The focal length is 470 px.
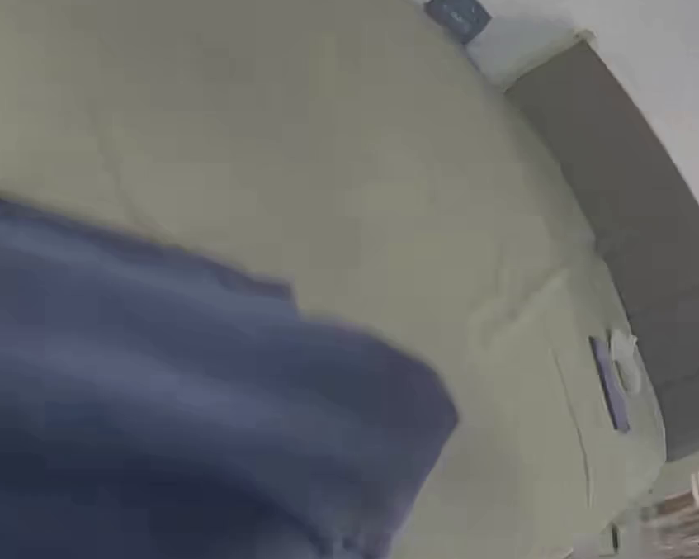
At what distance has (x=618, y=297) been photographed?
0.941m

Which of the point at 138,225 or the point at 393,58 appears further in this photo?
the point at 393,58

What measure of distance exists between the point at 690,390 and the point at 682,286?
0.742 feet

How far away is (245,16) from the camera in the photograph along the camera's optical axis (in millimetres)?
356

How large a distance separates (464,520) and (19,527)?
26.4cm

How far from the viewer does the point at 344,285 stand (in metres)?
0.280

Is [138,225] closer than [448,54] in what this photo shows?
Yes

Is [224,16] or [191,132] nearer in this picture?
[191,132]

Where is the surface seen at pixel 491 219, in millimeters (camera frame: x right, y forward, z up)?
(173, 562, 78)

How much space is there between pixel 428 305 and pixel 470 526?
163 millimetres

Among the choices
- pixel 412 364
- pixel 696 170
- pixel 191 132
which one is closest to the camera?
pixel 191 132

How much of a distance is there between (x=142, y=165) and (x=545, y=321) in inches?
19.44

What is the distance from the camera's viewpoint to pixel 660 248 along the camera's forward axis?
2.975 ft

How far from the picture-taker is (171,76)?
252 mm

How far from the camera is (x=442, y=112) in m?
0.644

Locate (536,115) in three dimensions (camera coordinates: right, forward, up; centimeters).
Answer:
(51.5, 122.3, 48.2)

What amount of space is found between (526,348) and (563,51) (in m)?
1.173

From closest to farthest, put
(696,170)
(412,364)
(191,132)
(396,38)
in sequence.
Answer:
(191,132) < (412,364) < (396,38) < (696,170)

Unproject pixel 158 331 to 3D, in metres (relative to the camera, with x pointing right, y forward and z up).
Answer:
(-0.072, 0.167, -0.017)

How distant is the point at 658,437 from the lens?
75.8 cm

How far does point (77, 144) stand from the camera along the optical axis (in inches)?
7.21

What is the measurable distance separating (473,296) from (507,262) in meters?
0.141

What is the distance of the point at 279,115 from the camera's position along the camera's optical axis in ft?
1.036
